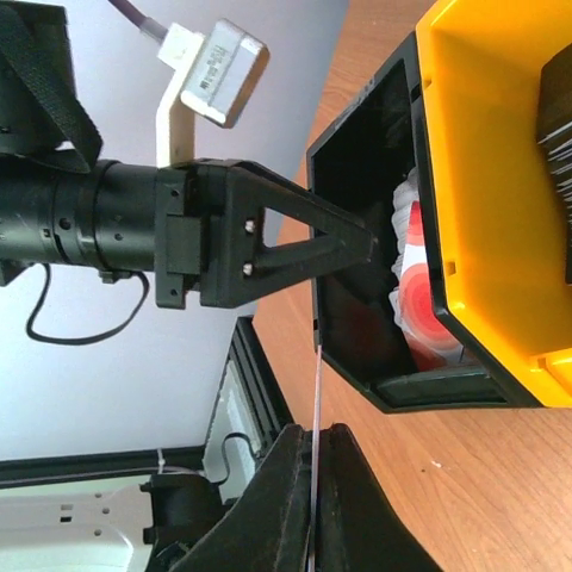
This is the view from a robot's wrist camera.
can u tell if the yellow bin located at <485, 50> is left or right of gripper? Right
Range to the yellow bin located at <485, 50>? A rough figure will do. 22 cm
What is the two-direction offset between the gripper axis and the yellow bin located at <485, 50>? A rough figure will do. Right by 8 cm; up by 7 cm
